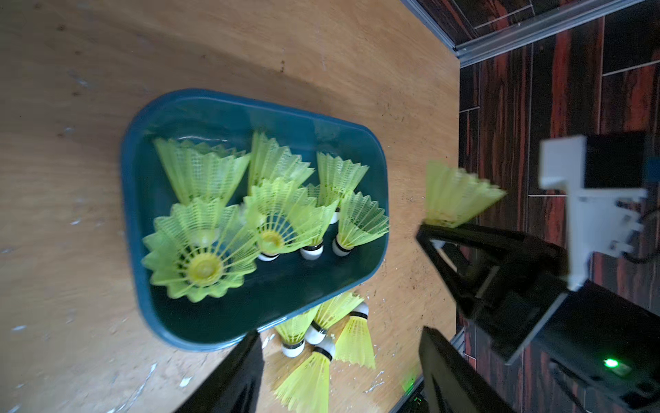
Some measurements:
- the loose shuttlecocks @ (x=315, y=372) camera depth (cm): 27
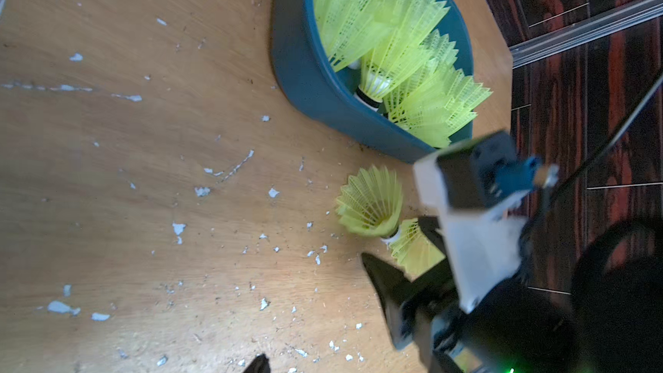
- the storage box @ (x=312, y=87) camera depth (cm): 17
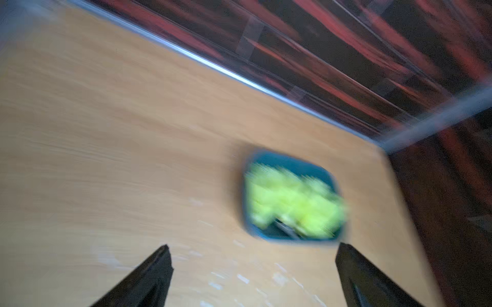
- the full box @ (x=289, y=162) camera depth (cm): 40
